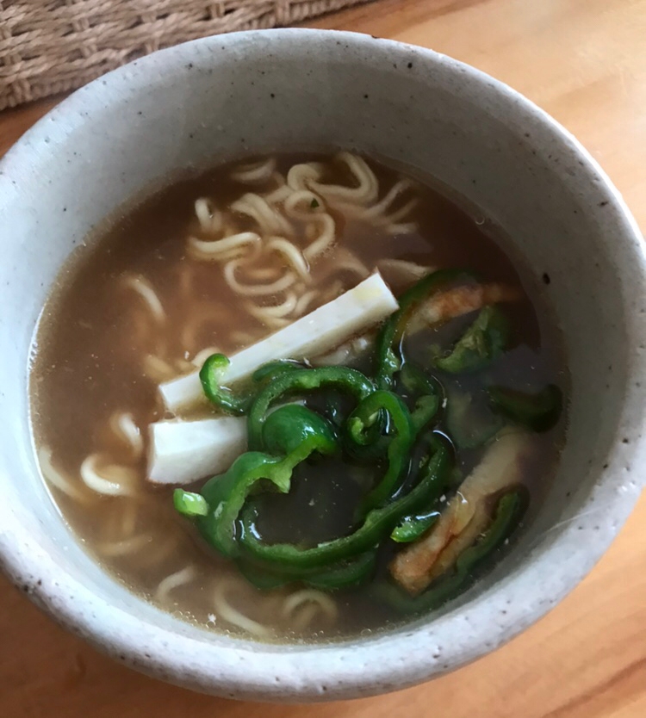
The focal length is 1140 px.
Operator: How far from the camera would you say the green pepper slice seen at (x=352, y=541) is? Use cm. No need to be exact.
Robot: Roughly 27cm from the viewpoint.
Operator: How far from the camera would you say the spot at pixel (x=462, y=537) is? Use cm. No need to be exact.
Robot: Roughly 27cm from the viewpoint.
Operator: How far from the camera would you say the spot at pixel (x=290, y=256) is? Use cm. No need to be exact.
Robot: Roughly 32cm from the viewpoint.
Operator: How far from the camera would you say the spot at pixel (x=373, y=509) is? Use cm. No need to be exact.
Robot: Roughly 27cm from the viewpoint.
